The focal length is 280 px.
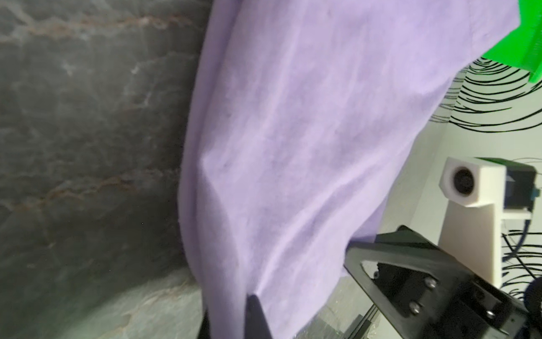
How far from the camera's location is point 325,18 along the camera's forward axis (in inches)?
3.03

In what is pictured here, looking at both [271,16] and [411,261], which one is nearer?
[271,16]

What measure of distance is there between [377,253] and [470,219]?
8.2 centimetres

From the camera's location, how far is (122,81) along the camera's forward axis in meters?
0.06

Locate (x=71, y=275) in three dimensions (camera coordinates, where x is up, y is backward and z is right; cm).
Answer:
(-2.7, -7.1, -5.4)

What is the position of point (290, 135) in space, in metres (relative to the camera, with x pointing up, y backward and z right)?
(0.010, -0.090, 0.005)

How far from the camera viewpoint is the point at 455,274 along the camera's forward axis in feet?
0.73

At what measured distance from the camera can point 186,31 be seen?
7.1 centimetres

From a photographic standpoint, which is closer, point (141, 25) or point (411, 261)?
point (141, 25)

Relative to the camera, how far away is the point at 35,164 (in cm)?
5.5

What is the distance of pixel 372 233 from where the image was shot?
0.23 metres

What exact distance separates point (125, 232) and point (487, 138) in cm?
76.3

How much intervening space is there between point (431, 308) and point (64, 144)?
0.26 metres

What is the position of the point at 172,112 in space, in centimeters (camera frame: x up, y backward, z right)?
(1.5, -7.7, -2.9)

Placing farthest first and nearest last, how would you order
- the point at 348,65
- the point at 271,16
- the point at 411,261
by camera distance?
the point at 411,261, the point at 348,65, the point at 271,16

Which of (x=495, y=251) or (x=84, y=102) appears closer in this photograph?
(x=84, y=102)

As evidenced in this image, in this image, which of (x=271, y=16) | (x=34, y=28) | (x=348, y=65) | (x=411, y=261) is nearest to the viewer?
(x=34, y=28)

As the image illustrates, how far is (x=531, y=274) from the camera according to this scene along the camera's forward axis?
25.18 inches

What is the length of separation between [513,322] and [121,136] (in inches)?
10.19

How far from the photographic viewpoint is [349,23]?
0.08m

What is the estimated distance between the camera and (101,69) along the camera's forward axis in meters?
0.06

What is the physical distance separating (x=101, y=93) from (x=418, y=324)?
25.4cm

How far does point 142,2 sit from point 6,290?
70 millimetres
